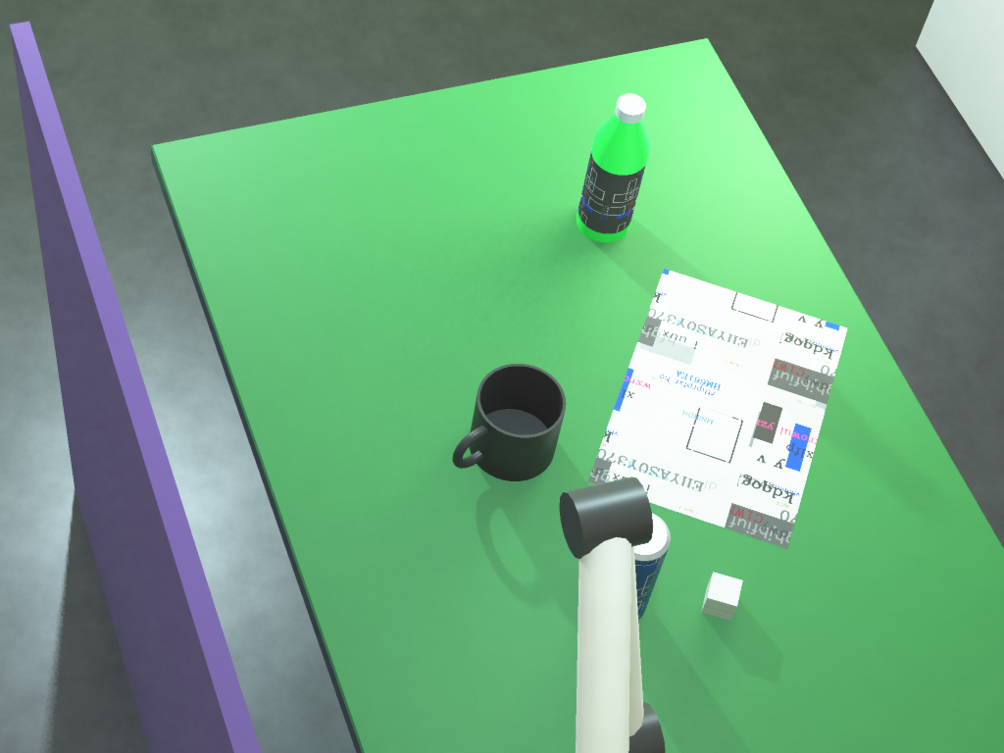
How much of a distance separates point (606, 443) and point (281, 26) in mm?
1483

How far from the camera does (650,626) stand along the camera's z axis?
1.794m

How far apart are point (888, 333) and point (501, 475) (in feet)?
4.013

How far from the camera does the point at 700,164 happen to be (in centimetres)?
214.8

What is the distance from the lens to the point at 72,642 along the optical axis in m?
2.457

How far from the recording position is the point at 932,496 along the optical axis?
191.8cm

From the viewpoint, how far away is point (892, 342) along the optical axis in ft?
9.530

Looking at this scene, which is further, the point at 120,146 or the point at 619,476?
the point at 120,146

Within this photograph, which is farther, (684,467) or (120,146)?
(120,146)

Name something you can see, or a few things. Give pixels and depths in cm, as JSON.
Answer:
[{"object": "block", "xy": [722, 596], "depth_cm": 178.7}]

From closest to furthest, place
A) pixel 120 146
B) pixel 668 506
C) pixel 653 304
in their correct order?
pixel 668 506 → pixel 653 304 → pixel 120 146

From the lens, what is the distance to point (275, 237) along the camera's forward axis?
201.6cm

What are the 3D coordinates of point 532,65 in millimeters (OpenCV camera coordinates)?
(52, -528, 3163)

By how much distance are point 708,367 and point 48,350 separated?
1149mm

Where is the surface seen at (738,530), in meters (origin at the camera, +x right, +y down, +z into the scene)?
(0.237, 0.155, 1.867)

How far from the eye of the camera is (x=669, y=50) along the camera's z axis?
7.379 ft

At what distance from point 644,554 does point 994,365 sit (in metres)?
1.387

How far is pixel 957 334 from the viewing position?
2928 mm
